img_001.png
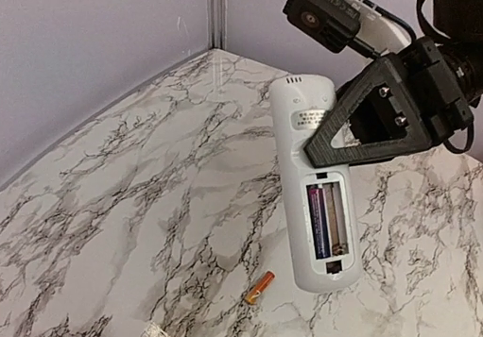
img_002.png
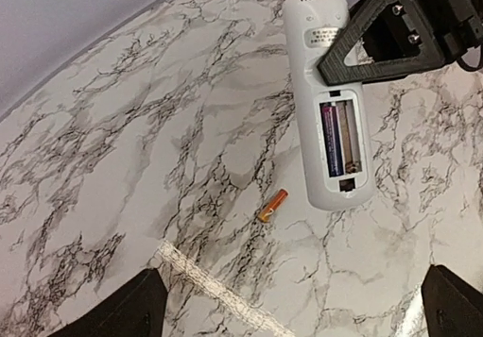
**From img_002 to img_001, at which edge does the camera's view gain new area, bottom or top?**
top

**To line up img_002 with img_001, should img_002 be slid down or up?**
down

